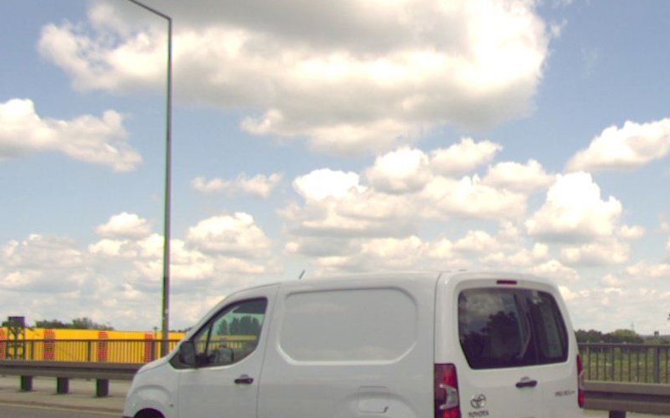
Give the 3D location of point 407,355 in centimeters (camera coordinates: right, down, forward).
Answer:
(46, 91, 525)

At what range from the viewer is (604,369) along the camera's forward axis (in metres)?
4.30

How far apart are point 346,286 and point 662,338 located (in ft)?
7.30

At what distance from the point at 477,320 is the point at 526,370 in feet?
1.61

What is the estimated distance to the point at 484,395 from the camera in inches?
184

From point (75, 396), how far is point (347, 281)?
41.2 feet

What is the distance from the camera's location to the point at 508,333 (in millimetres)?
4698

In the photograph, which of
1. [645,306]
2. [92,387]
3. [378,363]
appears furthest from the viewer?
[92,387]

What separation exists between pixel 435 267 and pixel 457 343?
63 cm

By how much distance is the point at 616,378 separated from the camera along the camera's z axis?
4361 mm

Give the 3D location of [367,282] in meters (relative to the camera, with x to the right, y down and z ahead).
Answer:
(0.24, 0.49, 5.71)

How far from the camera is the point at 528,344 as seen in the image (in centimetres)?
457

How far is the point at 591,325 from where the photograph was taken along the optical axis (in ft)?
14.3

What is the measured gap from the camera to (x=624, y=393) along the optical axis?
4332 millimetres

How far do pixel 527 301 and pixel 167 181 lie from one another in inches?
665

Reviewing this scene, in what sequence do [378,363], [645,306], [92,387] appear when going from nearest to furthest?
[645,306] → [378,363] → [92,387]

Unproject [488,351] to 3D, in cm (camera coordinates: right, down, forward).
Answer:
(90, 81, 479)

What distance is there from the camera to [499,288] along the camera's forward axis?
4.84 metres

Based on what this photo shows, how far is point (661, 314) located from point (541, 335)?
0.89 meters

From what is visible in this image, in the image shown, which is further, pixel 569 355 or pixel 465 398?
pixel 465 398

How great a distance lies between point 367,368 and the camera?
215 inches

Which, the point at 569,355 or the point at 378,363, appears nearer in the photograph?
the point at 569,355
